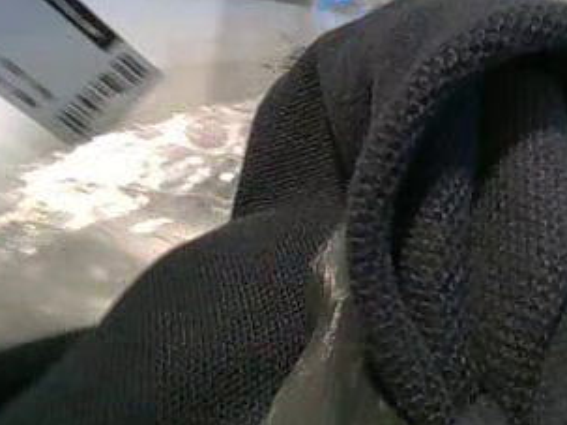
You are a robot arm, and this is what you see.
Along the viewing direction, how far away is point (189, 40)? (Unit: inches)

Roughly 6.5 inches.

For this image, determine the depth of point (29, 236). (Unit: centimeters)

Approximately 15.7 centimeters.

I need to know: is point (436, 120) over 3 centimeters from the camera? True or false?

true

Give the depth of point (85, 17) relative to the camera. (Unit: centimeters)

It's about 15.7 centimeters away.

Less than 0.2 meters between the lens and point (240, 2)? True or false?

true

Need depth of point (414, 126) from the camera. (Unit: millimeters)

Roughly 61 millimeters.

